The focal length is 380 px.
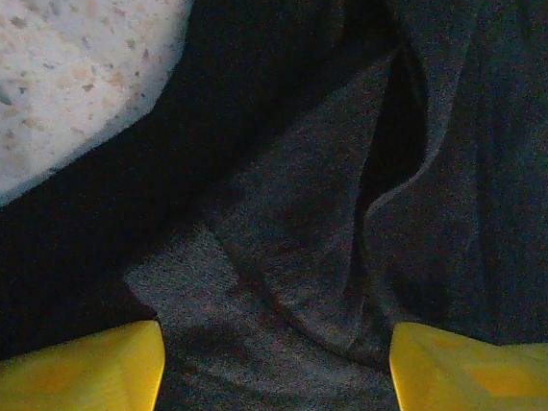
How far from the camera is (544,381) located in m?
0.064

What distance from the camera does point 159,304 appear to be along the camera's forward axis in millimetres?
88

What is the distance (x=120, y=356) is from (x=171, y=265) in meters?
0.022

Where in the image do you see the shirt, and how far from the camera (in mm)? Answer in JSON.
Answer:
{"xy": [347, 195], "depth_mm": 113}

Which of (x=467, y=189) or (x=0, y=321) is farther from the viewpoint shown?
(x=467, y=189)

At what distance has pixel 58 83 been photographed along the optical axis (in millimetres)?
74

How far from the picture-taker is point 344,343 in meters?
0.130

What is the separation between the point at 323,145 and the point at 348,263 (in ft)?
0.140

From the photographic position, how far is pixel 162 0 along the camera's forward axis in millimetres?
85

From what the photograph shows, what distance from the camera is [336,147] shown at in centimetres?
10.6

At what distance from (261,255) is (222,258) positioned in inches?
0.46

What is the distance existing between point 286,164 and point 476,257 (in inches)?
6.03

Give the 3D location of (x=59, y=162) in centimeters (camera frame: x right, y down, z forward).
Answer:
(-4.4, -0.9, 7.6)

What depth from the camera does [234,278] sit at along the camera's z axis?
0.097m

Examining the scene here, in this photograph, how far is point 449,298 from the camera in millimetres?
186

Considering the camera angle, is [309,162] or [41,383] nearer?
[41,383]

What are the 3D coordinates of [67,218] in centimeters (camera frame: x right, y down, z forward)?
(-4.4, 0.3, 7.8)

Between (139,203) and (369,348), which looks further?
(369,348)
